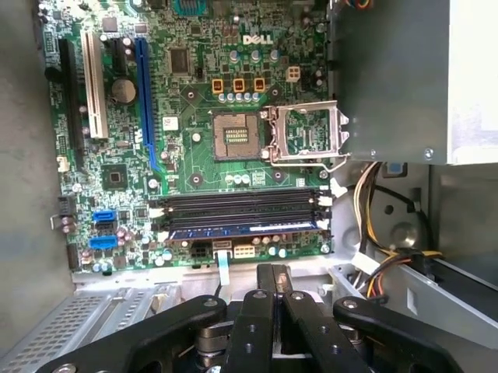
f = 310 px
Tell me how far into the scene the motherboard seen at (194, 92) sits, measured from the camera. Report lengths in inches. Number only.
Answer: 10.7
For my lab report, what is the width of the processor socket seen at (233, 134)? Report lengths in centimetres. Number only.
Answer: 3.9
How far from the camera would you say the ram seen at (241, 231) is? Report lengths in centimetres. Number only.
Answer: 27.1
